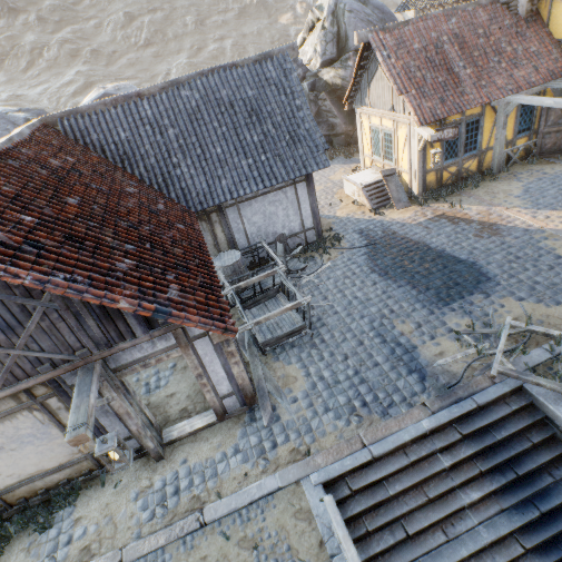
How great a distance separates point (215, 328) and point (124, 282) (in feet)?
4.88

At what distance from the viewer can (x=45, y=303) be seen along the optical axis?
4973mm

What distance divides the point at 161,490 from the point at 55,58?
70540 mm

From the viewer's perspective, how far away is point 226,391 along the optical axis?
7.51 meters

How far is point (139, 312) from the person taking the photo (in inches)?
190

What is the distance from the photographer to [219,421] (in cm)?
782

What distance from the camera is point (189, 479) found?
7031 mm

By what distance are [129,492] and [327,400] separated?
4286 millimetres

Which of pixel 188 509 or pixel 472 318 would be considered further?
pixel 472 318

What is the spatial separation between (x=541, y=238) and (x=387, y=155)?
252 inches

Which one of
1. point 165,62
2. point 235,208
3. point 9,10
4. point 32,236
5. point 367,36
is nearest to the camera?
point 32,236

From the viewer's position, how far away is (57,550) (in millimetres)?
6523

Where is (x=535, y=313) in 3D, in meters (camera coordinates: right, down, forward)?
(5.87, 0.72, 8.39)

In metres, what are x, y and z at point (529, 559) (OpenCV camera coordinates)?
(4.14, 4.63, 6.28)

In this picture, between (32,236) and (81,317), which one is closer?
(32,236)

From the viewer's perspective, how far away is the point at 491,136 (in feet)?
43.7

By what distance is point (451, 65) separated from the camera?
12.3 m

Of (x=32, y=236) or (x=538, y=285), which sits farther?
(x=538, y=285)

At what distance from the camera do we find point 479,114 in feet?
41.5

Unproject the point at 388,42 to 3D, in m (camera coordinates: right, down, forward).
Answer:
(3.71, -8.25, 11.96)

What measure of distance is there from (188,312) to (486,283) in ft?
26.1

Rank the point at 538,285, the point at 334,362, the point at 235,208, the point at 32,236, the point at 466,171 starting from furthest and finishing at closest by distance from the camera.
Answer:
the point at 466,171 > the point at 235,208 > the point at 538,285 > the point at 334,362 > the point at 32,236

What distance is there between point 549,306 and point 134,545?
9.83 metres
